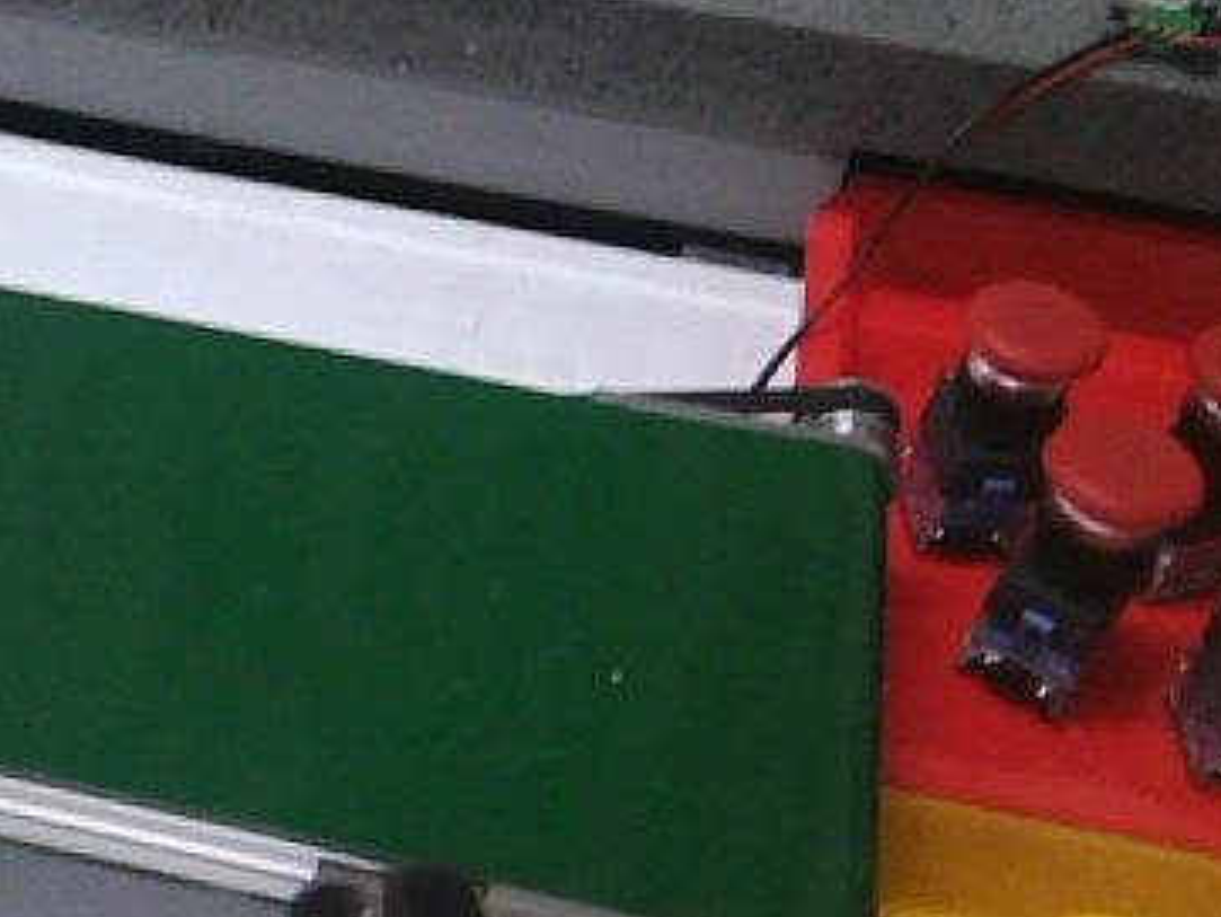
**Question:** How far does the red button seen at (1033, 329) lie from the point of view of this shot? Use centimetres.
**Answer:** about 44.3 centimetres

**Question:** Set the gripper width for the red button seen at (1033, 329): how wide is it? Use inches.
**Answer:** about 1.4 inches

